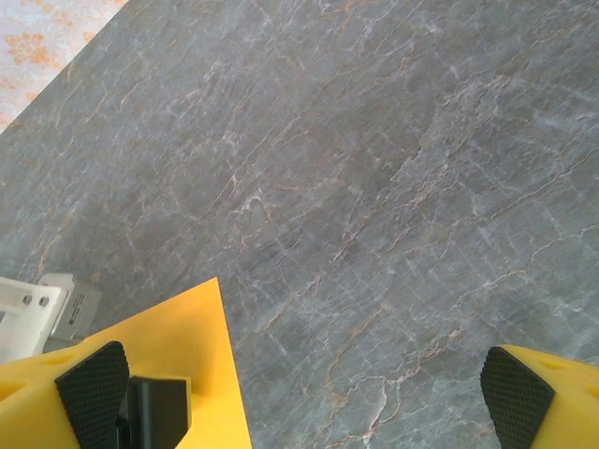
**how far away is the black block at (160,412) from the camera in this shot
Roughly is fine.**
approximately 236 mm

**distance camera point (314,24)
Roughly is fine.**
approximately 319 mm

**Is point (347,322) less than 100 mm from the camera?**
no

**From the camera, how far is point (551,101)? Roughly is fine.**
approximately 217 mm

**Tell me the distance between the camera and point (137,398). Roughly is fine.**
approximately 227 mm

**Give the depth of point (272,399) relative to the camera. Roughly is fine.**
approximately 258 mm

